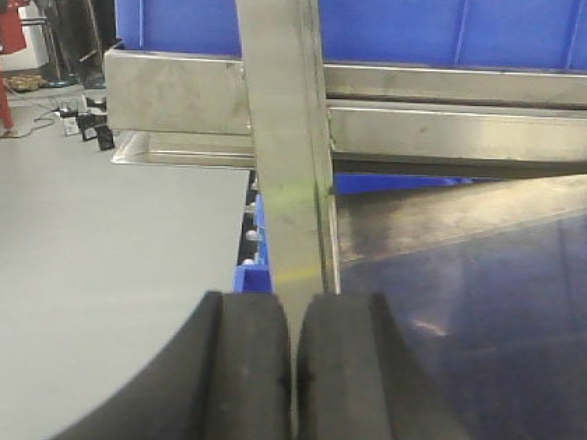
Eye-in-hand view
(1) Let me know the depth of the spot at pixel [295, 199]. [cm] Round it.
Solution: 59
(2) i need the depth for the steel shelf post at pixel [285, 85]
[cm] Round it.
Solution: 55
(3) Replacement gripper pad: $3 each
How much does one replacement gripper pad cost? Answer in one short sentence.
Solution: One replacement gripper pad costs $3.
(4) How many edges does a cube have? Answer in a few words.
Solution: Twelve edges
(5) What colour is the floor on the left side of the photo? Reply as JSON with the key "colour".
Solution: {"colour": "grey"}
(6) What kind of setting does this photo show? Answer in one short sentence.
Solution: It shows an indoor space with a plain floor and a metal frame or rack.
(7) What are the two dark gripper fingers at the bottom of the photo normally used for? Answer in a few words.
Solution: Gripping and picking up objects
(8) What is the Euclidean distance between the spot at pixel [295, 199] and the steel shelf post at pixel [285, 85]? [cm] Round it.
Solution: 10
